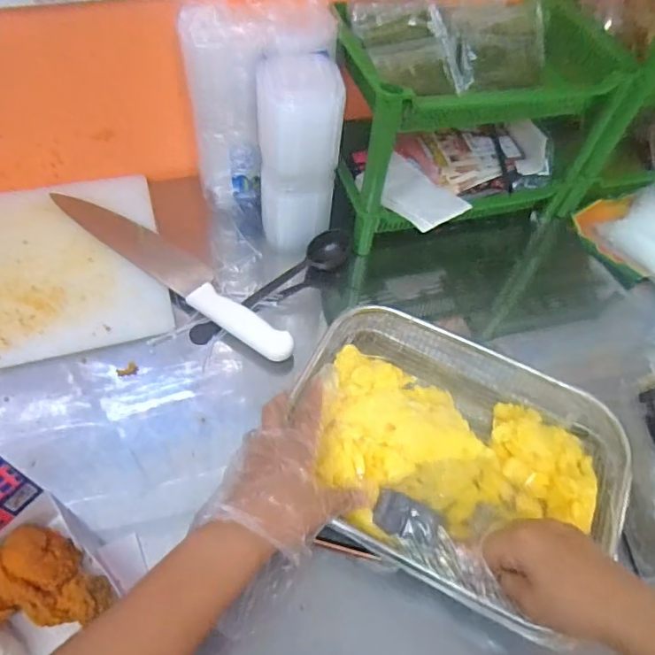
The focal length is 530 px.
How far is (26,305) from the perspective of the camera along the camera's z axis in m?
0.558

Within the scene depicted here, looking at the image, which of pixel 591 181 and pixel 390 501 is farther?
pixel 591 181

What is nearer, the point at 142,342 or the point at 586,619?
the point at 586,619

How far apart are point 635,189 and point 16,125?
763 mm

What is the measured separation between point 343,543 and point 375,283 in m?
0.391

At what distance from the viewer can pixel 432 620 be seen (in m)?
0.438

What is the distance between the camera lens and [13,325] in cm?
54.2

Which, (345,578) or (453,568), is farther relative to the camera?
(345,578)

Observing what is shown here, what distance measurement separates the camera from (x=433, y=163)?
0.685 metres

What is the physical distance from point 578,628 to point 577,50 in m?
0.585

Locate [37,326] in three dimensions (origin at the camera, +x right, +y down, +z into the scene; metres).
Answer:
(-0.300, -0.001, 0.545)

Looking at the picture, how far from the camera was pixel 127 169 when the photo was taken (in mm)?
674

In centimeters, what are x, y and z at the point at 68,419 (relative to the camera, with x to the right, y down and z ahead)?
(-24.8, 8.8, 50.5)

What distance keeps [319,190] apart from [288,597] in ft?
1.336

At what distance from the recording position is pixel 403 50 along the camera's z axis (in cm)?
57.1

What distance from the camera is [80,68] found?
21.93 inches

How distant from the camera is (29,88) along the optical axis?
0.549 meters

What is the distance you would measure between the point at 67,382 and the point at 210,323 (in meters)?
0.153

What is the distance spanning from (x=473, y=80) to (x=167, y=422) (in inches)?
19.27

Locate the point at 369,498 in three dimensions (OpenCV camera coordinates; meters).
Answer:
(0.035, 0.141, 0.435)

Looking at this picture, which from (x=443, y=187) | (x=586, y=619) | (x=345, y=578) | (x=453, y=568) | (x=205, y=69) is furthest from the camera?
(x=443, y=187)

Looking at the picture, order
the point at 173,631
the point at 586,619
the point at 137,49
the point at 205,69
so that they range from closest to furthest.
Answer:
the point at 173,631 → the point at 586,619 → the point at 205,69 → the point at 137,49

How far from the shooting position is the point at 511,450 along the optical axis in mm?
484
